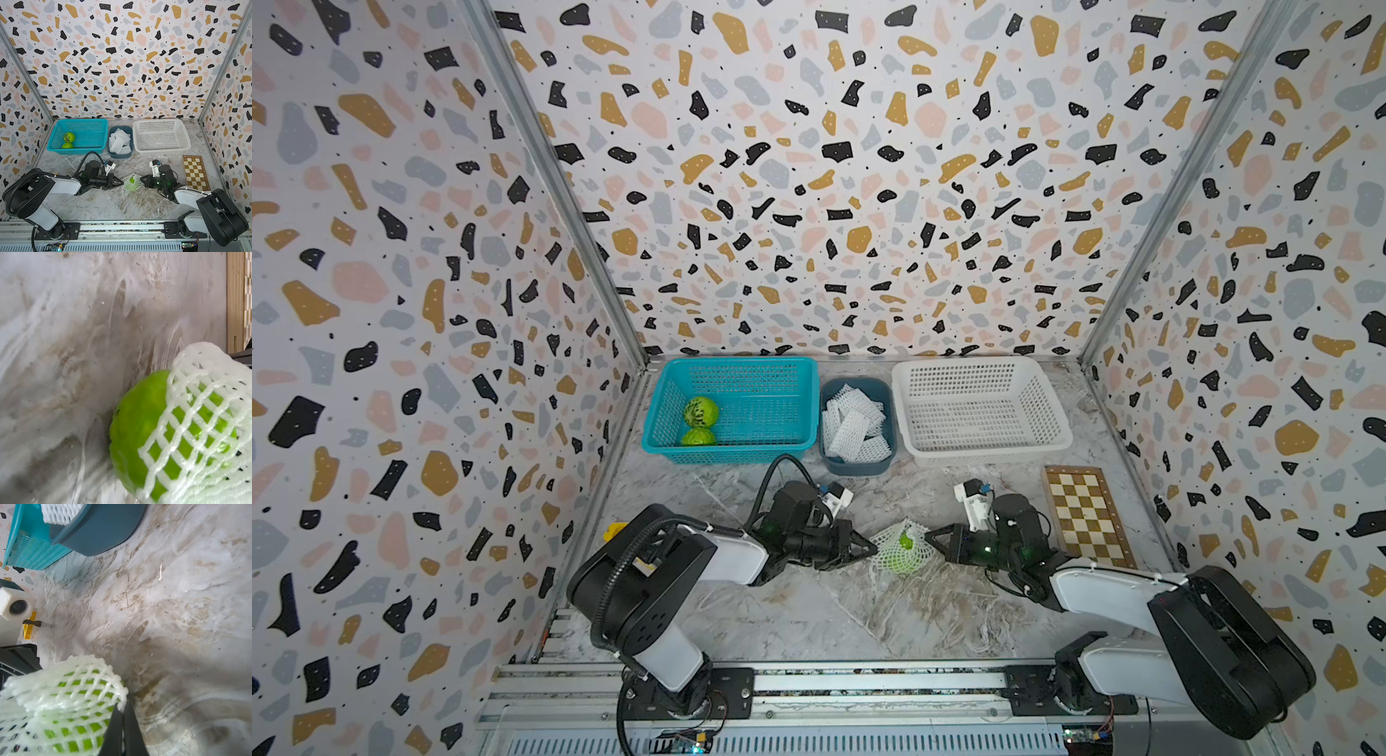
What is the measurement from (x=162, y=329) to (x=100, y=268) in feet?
0.25

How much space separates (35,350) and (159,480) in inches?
2.80

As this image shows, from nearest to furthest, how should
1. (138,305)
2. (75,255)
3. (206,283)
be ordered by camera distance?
(75,255)
(138,305)
(206,283)

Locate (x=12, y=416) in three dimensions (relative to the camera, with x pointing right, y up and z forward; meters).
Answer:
(-0.042, -0.014, 0.093)

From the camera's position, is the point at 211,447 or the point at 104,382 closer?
the point at 211,447

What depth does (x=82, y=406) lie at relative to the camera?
12.0 centimetres

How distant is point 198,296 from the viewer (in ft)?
0.83

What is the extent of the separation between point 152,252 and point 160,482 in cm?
15.0

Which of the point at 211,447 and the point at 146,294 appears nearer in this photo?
the point at 211,447

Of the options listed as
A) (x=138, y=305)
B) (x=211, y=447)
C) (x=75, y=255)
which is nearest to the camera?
(x=211, y=447)

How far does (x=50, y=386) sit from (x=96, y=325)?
0.04 m

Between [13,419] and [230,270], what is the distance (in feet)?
1.25

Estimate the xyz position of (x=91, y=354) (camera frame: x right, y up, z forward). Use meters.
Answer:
(-0.017, 0.011, 0.125)

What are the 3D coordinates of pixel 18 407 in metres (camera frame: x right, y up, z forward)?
(-0.040, -0.011, 0.095)

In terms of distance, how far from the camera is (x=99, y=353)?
0.423ft

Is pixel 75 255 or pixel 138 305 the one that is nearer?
pixel 75 255

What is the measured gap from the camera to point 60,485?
0.11m

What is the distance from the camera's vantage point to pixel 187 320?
0.749 feet

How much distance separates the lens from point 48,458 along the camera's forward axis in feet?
0.34

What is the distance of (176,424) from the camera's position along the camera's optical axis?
95mm

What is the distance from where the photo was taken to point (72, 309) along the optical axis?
114 millimetres

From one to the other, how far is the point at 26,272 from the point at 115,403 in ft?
0.25

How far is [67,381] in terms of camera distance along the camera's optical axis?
112mm
